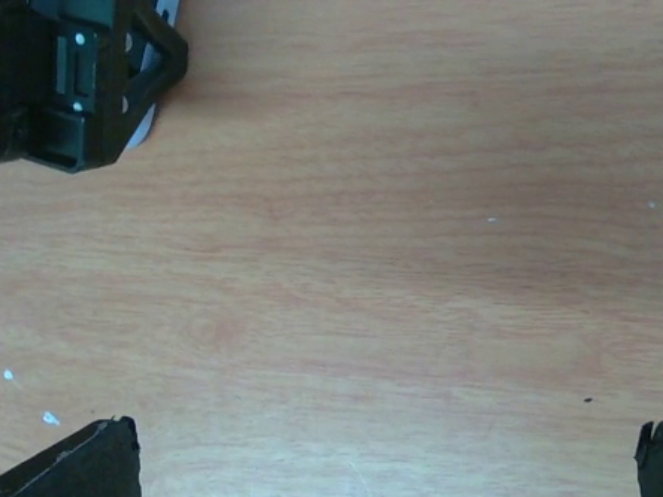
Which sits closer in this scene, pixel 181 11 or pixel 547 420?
pixel 547 420

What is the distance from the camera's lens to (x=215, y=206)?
25.4 centimetres

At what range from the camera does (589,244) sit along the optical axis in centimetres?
20.8

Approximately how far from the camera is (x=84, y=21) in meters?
0.188

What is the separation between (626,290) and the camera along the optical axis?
203 mm

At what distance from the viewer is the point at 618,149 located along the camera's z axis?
20.8 centimetres

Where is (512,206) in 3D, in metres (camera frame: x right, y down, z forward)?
(0.069, -0.016, 0.218)

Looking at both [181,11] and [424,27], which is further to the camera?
[181,11]

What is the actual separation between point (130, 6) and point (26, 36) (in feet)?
0.118

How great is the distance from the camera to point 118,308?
26.4 centimetres

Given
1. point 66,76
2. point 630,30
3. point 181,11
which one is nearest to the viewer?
point 66,76

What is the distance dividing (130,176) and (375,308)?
0.125 meters

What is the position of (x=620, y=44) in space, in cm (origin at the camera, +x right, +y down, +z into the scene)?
(10.9, -7.7, 21.1)

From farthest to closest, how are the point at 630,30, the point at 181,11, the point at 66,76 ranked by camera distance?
the point at 181,11, the point at 630,30, the point at 66,76

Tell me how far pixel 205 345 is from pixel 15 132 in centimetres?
10.9

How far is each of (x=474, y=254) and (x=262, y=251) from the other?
87 mm

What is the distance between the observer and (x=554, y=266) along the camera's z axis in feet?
0.694

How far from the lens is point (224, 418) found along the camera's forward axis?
245mm

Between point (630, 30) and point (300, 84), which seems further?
point (300, 84)

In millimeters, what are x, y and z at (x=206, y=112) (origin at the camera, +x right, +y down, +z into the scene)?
(-54, -59, 260)

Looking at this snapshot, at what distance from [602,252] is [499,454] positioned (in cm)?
8.3

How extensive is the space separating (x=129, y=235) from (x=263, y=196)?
65 millimetres

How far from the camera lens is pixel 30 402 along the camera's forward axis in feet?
0.896
